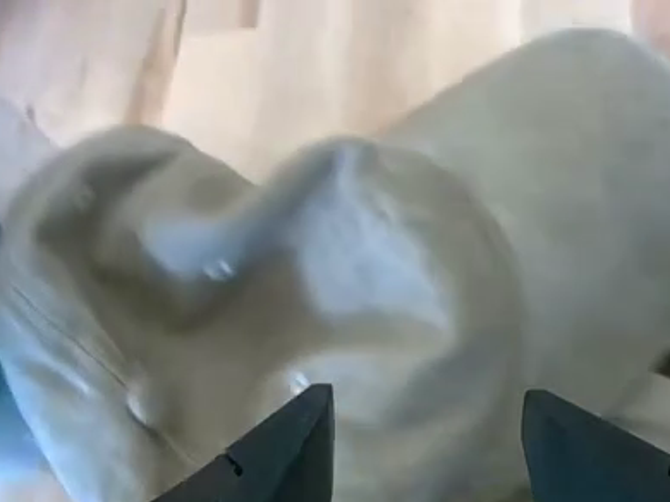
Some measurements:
how much sideways and how much vertical for the gripper to target the tan hat at [397, 293]
No need to be exact. Needs 0.01 m left and 0.01 m up to point at the tan hat at [397, 293].
